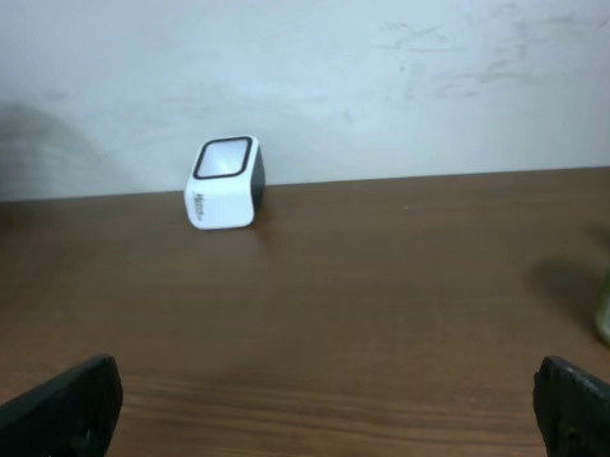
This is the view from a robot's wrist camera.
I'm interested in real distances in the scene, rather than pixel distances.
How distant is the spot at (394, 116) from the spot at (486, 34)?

Looks like 15.0 cm.

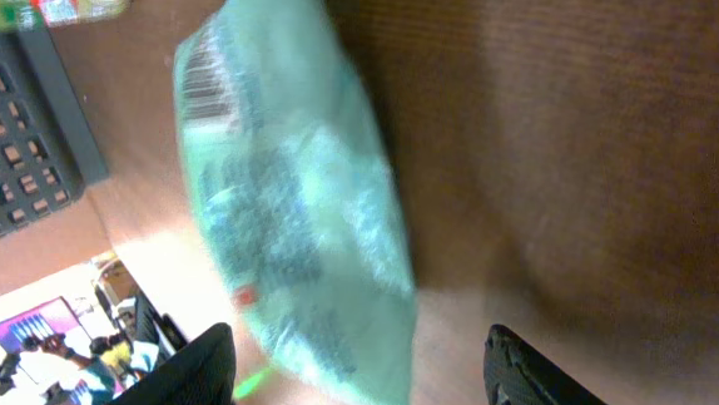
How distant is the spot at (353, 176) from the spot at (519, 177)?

Looks like 3.6 cm.

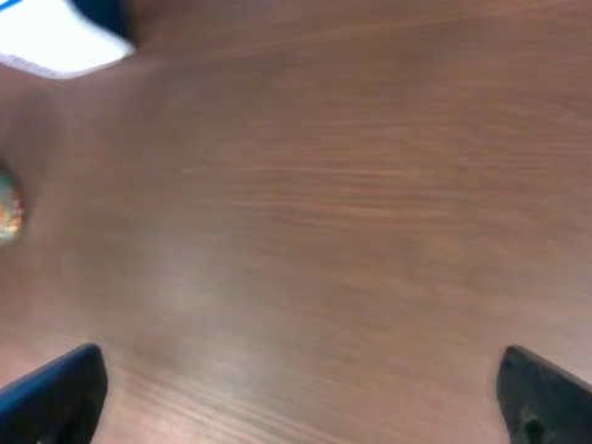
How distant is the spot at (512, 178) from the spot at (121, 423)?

Looks like 38.3 cm.

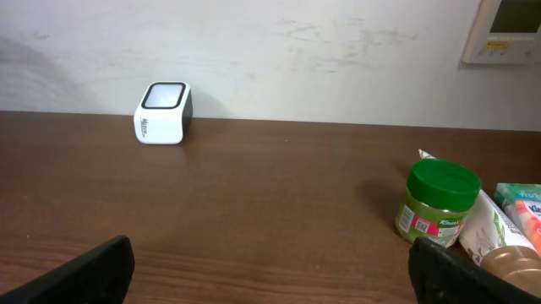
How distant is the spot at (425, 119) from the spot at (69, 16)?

Looks like 79.2 cm.

